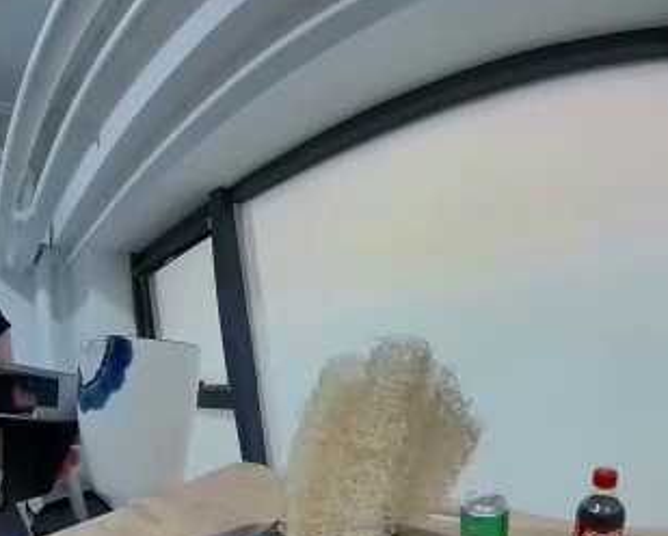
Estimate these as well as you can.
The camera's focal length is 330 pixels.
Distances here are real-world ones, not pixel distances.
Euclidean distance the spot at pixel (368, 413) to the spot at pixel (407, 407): 1.2 centimetres
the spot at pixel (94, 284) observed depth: 169.4 centimetres
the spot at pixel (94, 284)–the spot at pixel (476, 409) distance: 204.1 centimetres
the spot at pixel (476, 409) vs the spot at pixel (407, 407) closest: The spot at pixel (407, 407)
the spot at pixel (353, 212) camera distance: 108.1 centimetres
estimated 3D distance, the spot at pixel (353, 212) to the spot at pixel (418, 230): 23.3 centimetres
